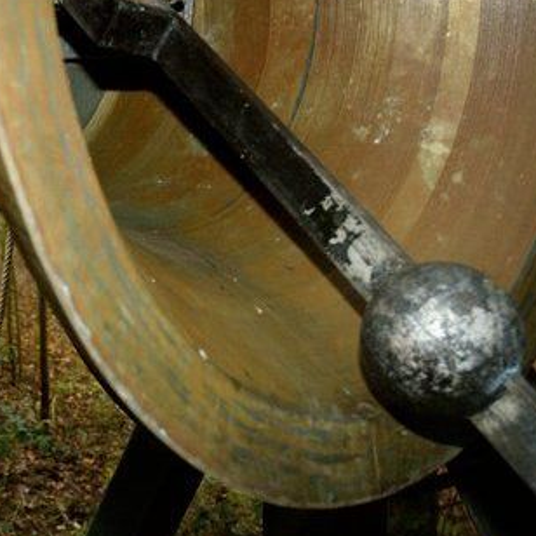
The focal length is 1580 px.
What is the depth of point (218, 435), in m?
2.720
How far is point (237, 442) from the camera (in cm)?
273.7
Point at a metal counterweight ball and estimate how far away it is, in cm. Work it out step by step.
Position in the image: (441, 340)
Endpoints: (361, 343), (522, 338)
Apparent size = √((522 − 361)² + (343 − 338)²) = 161 px
True size ≈ 28.5 cm
Depth = focal length × true size / apparent size = 1580 × 28.5 / 161 = 279.7 cm
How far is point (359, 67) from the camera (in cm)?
339.2
